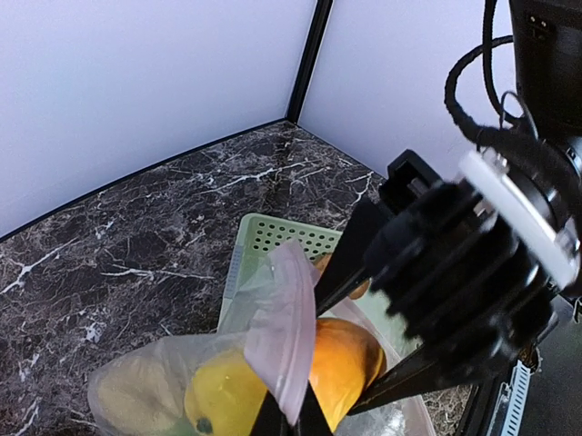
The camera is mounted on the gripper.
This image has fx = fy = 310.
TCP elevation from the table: 27.9 centimeters
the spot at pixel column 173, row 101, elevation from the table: 11.8 centimeters
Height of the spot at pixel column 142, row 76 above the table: 18.5 centimeters
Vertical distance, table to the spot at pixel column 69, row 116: 14.8 centimeters
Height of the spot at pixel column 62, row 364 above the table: 0.0 centimeters
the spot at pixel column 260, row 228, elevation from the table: 6.4 centimeters
